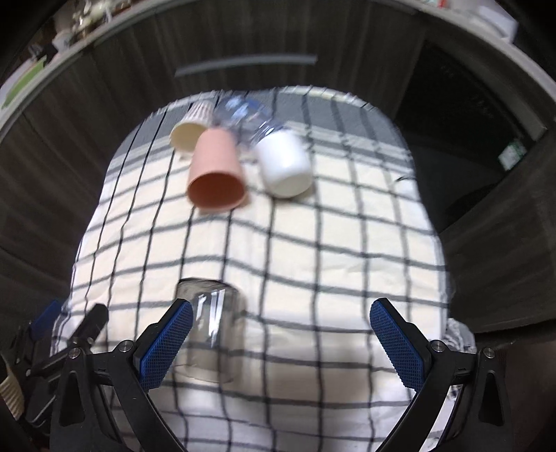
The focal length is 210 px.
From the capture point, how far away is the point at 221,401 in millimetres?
184

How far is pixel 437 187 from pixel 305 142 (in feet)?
1.896

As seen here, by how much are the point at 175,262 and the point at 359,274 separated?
0.229 m

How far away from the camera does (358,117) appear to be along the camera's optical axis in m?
0.355

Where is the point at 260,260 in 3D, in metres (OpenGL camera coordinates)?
(-0.025, -0.024, -0.251)

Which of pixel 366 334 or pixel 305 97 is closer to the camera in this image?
pixel 366 334

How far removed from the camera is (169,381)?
0.620 ft

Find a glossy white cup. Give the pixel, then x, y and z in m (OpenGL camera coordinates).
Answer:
(285, 163), at (0.005, 0.087, -0.235)

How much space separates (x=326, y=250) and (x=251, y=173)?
0.504 ft

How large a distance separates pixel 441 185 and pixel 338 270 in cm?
62.3

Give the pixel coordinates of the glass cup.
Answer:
[212, 333]

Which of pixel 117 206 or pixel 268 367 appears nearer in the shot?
pixel 268 367

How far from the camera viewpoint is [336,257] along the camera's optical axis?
0.823 feet

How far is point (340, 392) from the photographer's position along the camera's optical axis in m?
0.187

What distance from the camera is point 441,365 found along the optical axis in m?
0.051

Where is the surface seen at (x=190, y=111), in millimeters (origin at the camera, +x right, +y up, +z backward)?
(-150, 213, -287)

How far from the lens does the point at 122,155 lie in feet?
1.104

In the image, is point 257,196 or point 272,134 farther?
point 257,196

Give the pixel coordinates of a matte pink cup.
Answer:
[217, 171]

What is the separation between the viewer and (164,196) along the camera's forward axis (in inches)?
11.40
